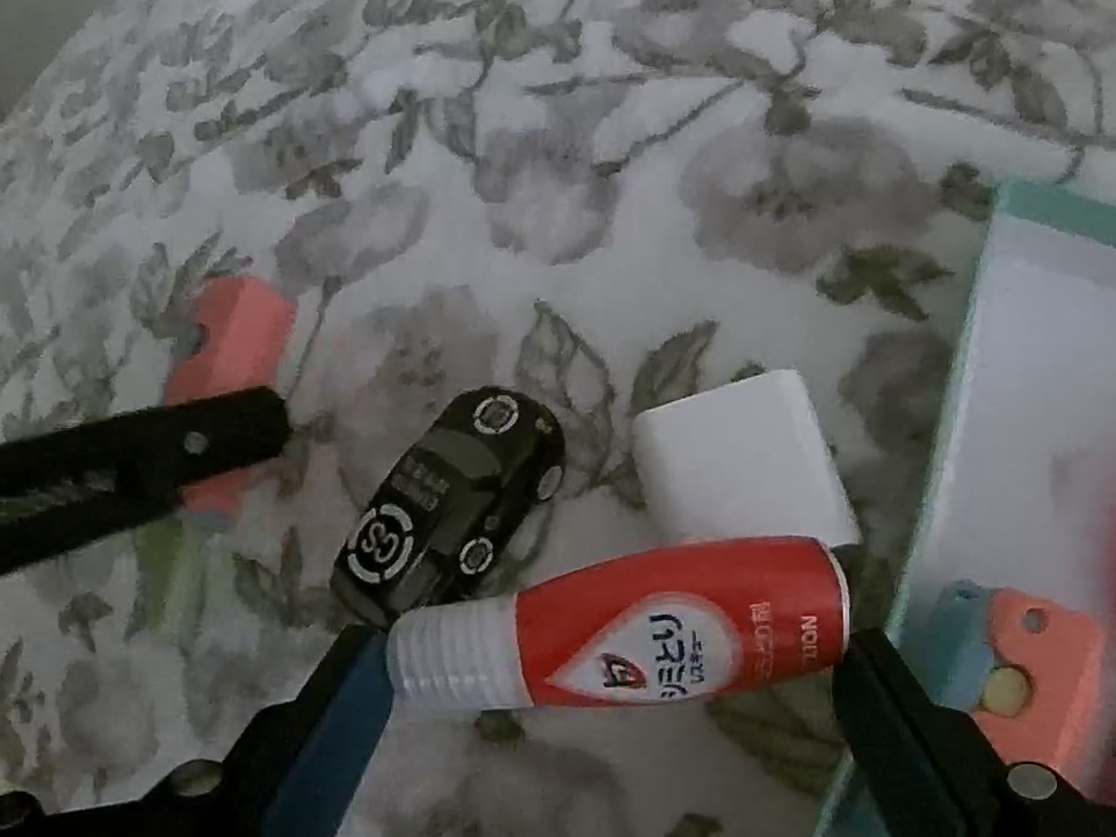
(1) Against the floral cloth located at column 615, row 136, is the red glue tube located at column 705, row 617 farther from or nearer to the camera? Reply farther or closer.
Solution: closer
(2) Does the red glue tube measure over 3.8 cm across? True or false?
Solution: False.
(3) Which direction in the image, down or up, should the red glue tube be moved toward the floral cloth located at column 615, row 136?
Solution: up
